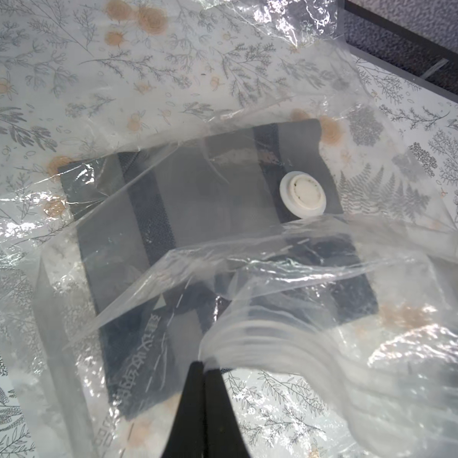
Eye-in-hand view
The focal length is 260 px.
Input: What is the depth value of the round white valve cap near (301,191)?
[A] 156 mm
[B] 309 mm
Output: [B] 309 mm
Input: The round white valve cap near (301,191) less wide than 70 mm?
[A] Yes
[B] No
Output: [A] Yes
